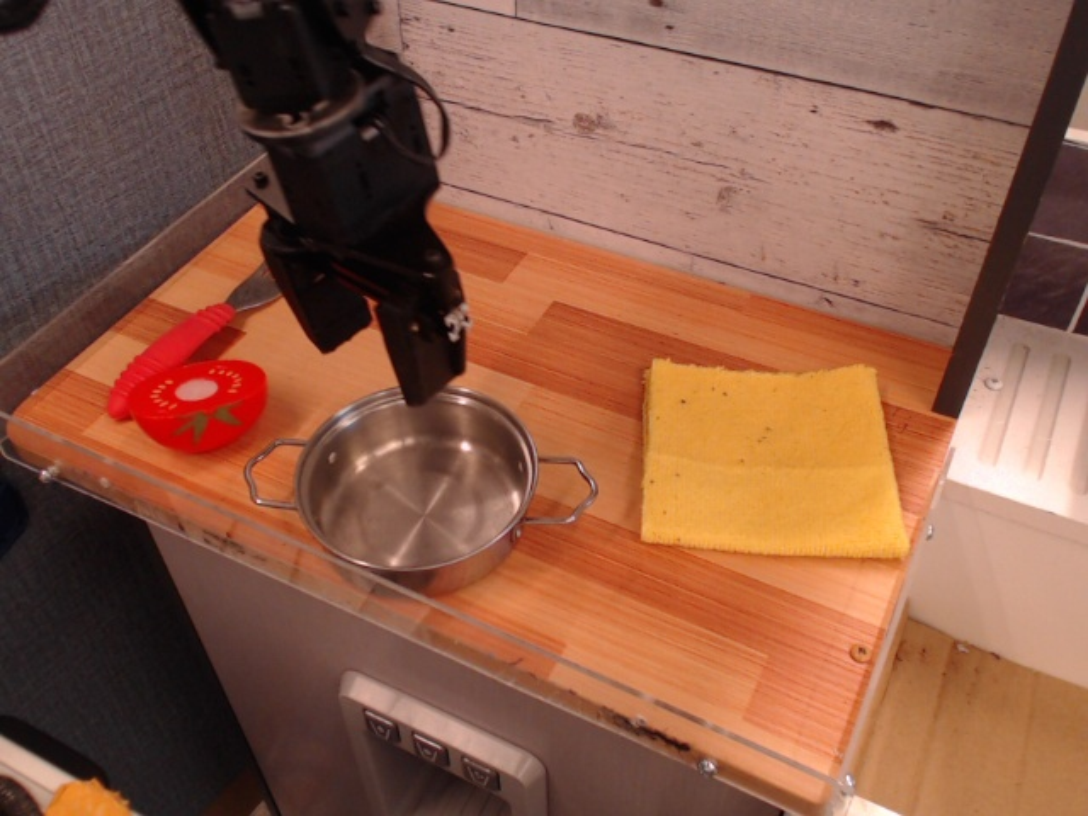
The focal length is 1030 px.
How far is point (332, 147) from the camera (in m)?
0.320
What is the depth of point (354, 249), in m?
0.335
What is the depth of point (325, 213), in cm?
33.1
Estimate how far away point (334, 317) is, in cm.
40.1
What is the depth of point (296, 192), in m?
0.336
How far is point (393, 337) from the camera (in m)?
0.345
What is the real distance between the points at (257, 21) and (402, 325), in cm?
10.0
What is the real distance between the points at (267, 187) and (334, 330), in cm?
6.1
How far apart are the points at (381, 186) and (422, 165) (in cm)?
1.8
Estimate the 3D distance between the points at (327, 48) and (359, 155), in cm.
3.4
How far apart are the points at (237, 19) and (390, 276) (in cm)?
9.4
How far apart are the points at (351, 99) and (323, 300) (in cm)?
10.0
